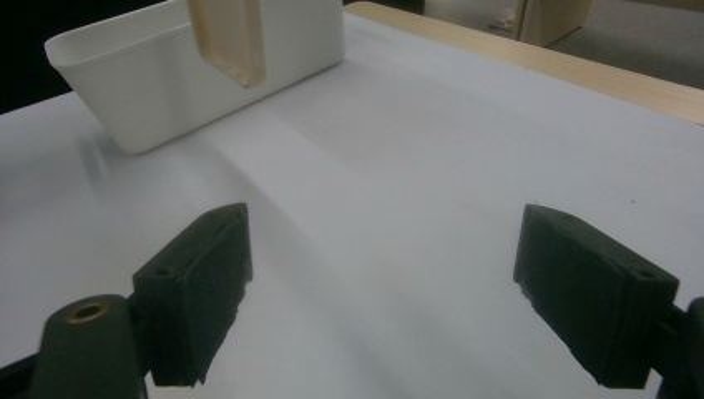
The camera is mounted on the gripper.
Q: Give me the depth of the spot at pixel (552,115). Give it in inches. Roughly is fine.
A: 12 in
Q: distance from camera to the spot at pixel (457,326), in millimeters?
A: 191 mm
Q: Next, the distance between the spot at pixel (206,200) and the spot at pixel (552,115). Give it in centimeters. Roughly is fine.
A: 30 cm
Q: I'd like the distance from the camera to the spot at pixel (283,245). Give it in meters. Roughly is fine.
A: 0.24 m
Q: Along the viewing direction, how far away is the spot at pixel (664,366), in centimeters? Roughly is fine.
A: 6 cm
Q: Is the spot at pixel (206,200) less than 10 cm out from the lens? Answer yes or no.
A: no
